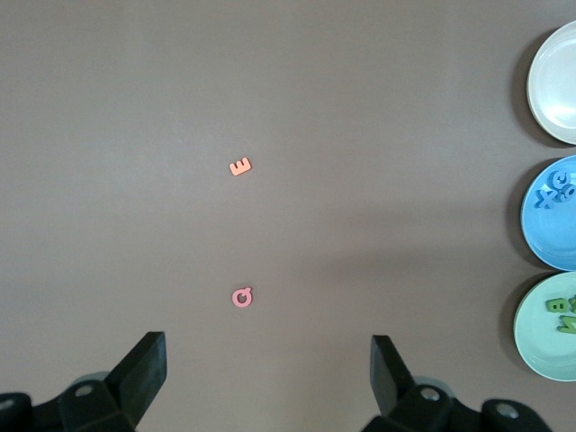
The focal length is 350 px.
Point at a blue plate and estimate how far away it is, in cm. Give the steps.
Pixel: (549, 206)
Opposite edges: (548, 166), (548, 264)
Apparent span = 264 - 166 = 98 px
Real span ≈ 16.5 cm
Depth = focal length * real span / apparent span = 350 * 16.5 / 98 = 58.9 cm
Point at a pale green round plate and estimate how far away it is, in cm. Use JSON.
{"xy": [544, 333], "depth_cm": 62.2}
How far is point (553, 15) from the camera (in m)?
0.571
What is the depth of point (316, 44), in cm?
57.1
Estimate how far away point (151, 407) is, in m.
0.632
